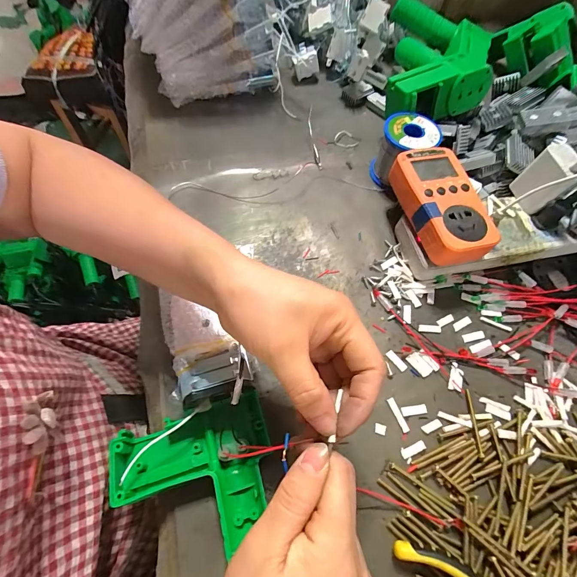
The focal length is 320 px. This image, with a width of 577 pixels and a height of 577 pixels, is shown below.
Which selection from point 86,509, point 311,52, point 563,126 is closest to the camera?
point 86,509

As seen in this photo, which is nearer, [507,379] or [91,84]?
[507,379]

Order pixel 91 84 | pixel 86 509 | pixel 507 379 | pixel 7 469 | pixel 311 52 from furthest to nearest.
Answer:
pixel 91 84, pixel 311 52, pixel 507 379, pixel 86 509, pixel 7 469

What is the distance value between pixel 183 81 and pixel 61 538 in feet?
1.632

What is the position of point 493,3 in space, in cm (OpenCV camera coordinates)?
(38.8, -53.8, 59.9)

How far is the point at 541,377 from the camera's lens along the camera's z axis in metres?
0.306

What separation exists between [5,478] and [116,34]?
72.0 centimetres

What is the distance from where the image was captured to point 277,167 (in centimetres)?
40.2

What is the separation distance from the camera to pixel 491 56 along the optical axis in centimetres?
51.6

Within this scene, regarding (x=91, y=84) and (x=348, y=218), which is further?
(x=91, y=84)

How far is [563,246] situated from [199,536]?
1.447 ft

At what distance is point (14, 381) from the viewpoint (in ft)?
0.595

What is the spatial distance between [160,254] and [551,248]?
388 mm

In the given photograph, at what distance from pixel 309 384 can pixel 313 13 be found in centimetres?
55.4

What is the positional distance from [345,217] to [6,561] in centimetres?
37.6

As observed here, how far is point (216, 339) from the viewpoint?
28.0cm

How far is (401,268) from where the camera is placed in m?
0.347

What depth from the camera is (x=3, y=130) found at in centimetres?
23.2

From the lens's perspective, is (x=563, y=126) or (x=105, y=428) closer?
(x=105, y=428)

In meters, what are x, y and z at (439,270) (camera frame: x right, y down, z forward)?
(0.156, -0.019, 0.326)

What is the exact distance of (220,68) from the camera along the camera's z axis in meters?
0.420

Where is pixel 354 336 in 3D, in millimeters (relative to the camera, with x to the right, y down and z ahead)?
(37, 27, 178)

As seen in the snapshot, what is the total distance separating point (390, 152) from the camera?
1.233ft
